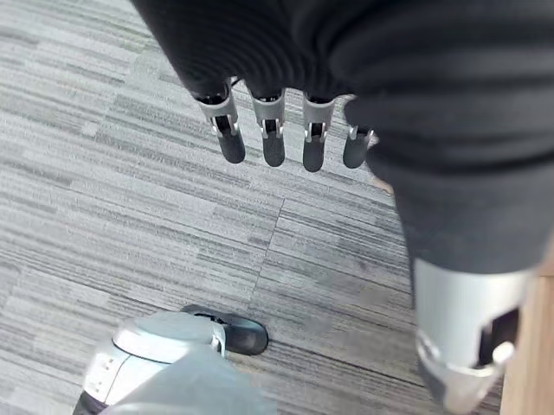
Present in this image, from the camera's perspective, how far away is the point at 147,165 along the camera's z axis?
0.577 m

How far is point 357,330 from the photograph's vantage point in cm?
54.8

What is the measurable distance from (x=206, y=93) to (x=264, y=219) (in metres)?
0.479

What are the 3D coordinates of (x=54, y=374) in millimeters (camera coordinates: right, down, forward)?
(-437, 291, 517)

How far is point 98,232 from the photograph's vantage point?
54.0 centimetres

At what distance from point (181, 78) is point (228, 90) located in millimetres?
20

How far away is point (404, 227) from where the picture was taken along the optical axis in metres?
0.061

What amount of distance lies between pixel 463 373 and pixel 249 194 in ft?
1.781

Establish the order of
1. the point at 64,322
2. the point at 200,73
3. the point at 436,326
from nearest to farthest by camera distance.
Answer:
the point at 436,326, the point at 200,73, the point at 64,322

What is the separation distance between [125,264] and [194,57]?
556 mm

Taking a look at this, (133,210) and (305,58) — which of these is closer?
(305,58)

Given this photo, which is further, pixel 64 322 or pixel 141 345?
pixel 64 322

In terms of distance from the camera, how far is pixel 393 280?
56.7 centimetres

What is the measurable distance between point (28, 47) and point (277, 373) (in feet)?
2.957

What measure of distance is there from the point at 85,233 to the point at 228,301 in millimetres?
314

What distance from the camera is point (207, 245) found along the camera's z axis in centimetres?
55.0

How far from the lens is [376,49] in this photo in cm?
4.6

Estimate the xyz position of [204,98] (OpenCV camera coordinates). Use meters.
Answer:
(-0.031, -0.049, 0.106)

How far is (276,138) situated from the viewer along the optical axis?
193mm

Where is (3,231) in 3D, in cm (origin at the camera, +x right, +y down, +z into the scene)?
(-55.2, 1.6, 53.0)

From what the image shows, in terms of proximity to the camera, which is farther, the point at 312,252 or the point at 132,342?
the point at 312,252

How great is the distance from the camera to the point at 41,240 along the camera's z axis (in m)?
0.532

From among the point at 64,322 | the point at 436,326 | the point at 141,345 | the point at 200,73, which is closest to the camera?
the point at 436,326
